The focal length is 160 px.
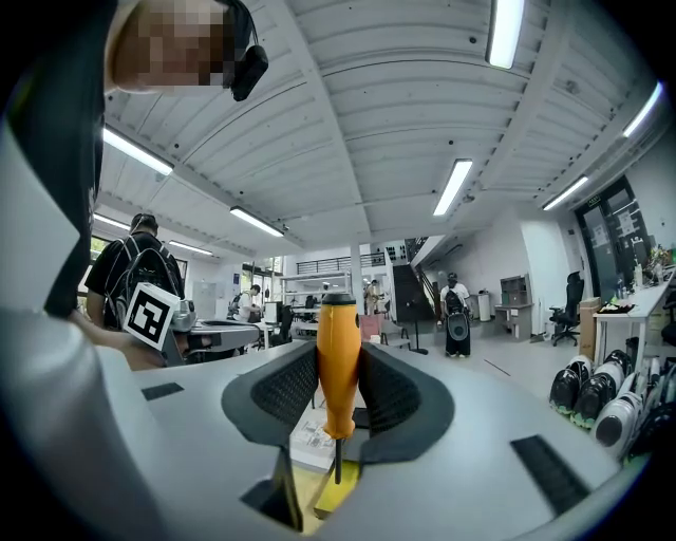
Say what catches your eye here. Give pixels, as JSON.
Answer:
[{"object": "screwdriver", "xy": [339, 359]}]

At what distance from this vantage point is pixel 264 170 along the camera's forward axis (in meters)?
1.862

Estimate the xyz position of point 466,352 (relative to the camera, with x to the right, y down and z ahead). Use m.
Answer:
(2.274, 1.532, 2.216)

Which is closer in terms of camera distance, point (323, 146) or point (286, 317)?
point (323, 146)

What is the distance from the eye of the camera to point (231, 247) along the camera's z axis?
4.450m

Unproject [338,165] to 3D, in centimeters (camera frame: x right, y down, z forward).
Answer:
(-0.3, -132.3, 189.5)

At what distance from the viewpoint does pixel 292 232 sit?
3.976 meters

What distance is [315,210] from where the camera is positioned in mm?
2966

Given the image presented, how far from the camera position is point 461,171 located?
137.0 centimetres

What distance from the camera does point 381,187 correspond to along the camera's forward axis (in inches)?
91.94

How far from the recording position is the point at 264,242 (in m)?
4.444

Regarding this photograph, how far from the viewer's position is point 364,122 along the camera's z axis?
1.294 m

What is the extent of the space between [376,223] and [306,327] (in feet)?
9.768

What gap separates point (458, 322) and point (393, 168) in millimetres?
2684

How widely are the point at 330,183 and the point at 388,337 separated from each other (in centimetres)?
282.5

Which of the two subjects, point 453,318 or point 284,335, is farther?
point 284,335

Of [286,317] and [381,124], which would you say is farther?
[286,317]

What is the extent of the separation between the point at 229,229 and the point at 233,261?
261.6cm
